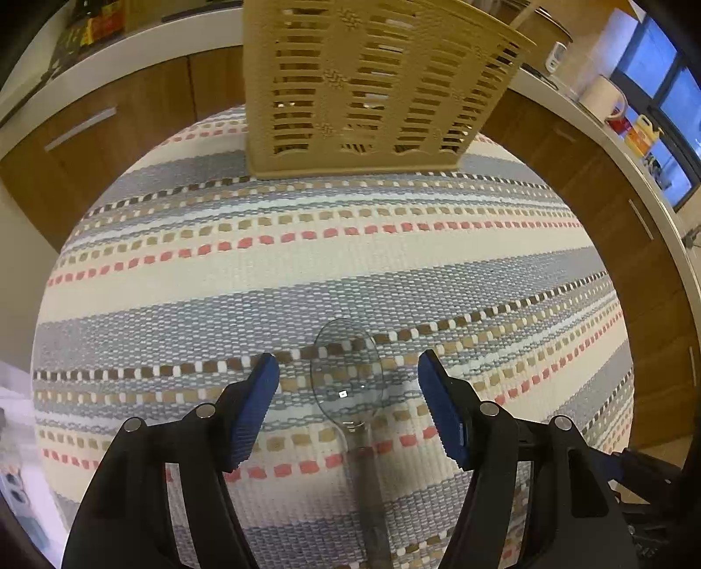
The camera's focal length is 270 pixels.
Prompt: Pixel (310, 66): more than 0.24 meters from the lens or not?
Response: No

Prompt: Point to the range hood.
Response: I don't see a range hood.

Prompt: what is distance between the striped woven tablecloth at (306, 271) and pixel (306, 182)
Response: 0.071 meters

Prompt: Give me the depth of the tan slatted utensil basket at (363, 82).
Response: 0.119 meters

